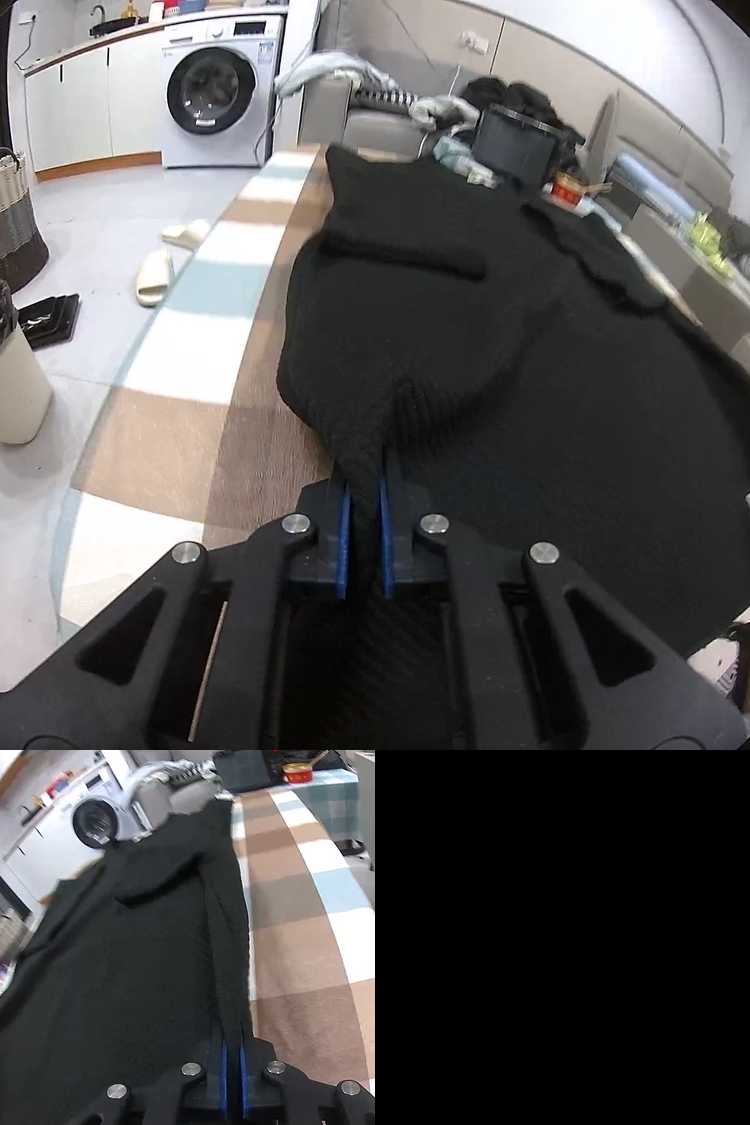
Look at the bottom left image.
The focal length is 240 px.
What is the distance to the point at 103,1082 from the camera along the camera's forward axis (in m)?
0.164

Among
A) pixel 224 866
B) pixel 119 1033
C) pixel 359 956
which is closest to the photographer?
pixel 359 956

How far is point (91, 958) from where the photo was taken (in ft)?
0.935

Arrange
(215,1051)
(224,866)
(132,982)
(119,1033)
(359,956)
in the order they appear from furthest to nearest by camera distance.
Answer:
(224,866)
(132,982)
(119,1033)
(359,956)
(215,1051)

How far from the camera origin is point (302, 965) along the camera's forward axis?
6.13 inches

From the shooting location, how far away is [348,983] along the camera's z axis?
0.130 metres

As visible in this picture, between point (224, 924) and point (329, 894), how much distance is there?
10.2 centimetres

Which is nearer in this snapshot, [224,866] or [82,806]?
[224,866]

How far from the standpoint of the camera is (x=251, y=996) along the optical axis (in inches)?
6.28

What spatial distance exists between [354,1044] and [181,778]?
1813 millimetres

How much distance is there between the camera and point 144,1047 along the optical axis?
6.63 inches

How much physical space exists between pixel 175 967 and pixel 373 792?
0.708 meters

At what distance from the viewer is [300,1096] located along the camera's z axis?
0.056 metres

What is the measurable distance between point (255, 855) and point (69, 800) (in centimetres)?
209.2

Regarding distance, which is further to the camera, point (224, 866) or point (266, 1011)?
point (224, 866)

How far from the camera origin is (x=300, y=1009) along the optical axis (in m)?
0.136

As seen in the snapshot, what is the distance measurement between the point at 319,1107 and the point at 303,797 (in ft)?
3.198

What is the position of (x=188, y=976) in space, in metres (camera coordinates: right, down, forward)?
(0.001, 0.031, 0.193)

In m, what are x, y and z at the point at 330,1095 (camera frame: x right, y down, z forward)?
(0.045, 0.051, 0.055)

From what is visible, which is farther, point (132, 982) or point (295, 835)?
point (295, 835)

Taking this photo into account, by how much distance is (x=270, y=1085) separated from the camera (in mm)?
66

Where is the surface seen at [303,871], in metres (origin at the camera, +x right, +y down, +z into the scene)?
(0.117, -0.071, 0.222)

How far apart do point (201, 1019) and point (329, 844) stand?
0.248m
